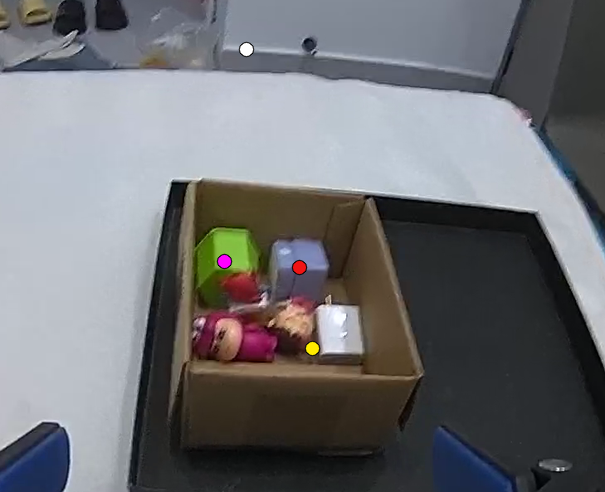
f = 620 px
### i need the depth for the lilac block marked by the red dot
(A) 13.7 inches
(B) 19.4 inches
B

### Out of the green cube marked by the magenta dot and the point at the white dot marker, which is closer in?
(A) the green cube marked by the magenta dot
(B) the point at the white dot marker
A

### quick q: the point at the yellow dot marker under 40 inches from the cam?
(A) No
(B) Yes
B

